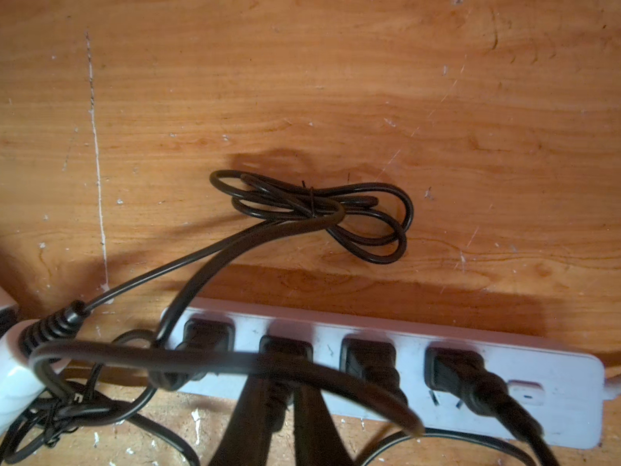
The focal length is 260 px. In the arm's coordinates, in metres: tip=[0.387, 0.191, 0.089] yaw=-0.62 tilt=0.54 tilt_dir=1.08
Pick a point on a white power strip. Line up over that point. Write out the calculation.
White power strip: pixel (562, 375)
Going straight down, the gripper lands at: (288, 339)
Error right in the picture ≈ 0.137 m
Error up in the picture ≈ -0.014 m
Picture right, in the arm's axes = (cos(yaw), sin(yaw)) = (cos(-0.62), sin(-0.62)) = (0.814, -0.581)
Picture up, in the arm's axes = (-sin(yaw), cos(yaw)) = (0.581, 0.814)
Move = error right × picture right + error up × picture up = 0.137 × (0.814, -0.581) + (-0.014) × (0.581, 0.814) = (0.103, -0.091) m
Target = tip + move = (0.387, 0.191) + (0.103, -0.091) = (0.490, 0.100) m
Length of the move = √(0.103² + (-0.091)²) = 0.137 m
Lined up to begin with (within 0.02 m)? 0.137 ≥ 0.02, so no
